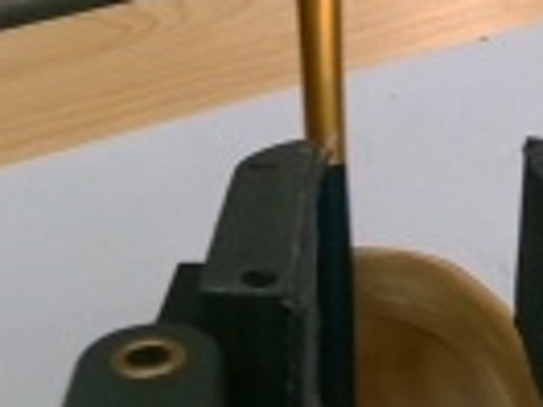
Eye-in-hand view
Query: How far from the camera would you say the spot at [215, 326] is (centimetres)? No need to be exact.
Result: Roughly 8 cm.
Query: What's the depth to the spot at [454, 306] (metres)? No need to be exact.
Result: Roughly 0.17 m.
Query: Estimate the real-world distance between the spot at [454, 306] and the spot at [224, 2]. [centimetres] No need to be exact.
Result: Roughly 24 cm.
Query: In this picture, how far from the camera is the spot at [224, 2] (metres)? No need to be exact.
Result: Roughly 0.38 m.
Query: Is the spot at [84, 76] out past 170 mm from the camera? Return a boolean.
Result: True
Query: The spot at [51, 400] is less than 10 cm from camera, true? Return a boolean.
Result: False
